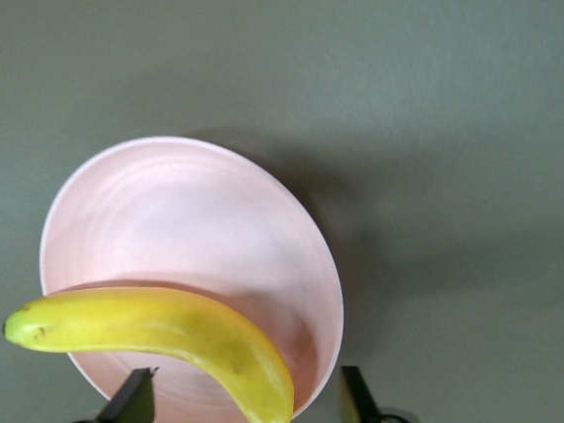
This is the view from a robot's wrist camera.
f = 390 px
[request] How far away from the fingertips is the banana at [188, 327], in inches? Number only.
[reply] 2.7
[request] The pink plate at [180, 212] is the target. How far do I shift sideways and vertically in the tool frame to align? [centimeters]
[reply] left 4.6 and up 6.7
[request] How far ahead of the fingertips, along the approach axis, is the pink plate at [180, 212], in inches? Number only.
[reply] 3.4
